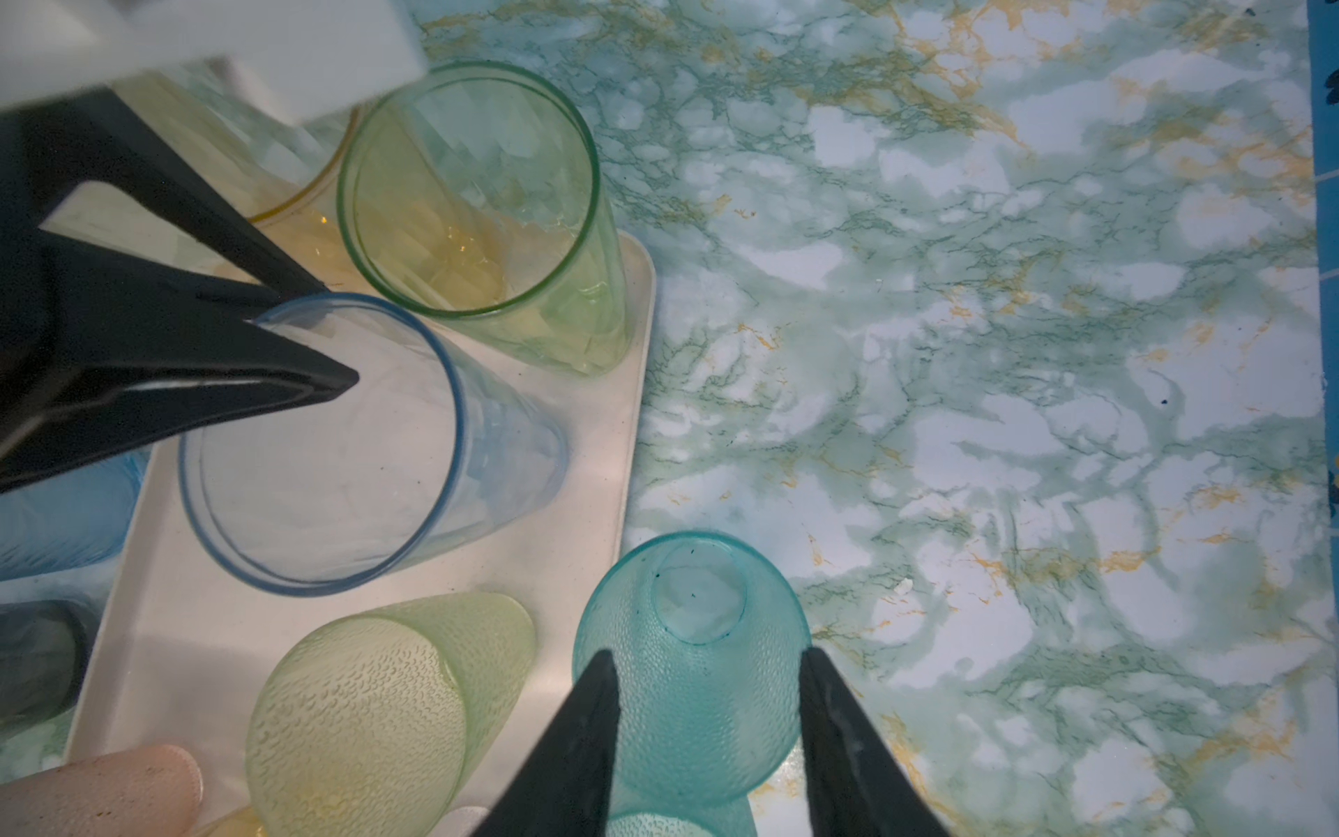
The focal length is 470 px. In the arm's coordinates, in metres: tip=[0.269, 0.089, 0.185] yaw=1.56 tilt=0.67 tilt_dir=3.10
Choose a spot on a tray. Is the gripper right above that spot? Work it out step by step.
Tray: pixel (197, 635)
Going straight down, the gripper lands at: (688, 571)
Offset right in the image ≈ -0.271 m
Offset up in the image ≈ -0.035 m
Image right, in the arm's axes = (cos(yaw), sin(yaw)) = (cos(1.56), sin(1.56)) = (0.011, 1.000)
Image up, in the arm's axes = (-sin(yaw), cos(yaw)) = (-1.000, 0.011)
Move = offset right × image right + offset up × image up = -0.271 × (0.011, 1.000) + (-0.035) × (-1.000, 0.011) = (0.032, -0.271) m
New position = tip + move = (0.269, 0.089) + (0.032, -0.271) = (0.301, -0.182) m
Distance to move = √(0.032² + (-0.271)²) = 0.273 m
Lined up (within 0.02 m)? 0.273 ≥ 0.02, so no
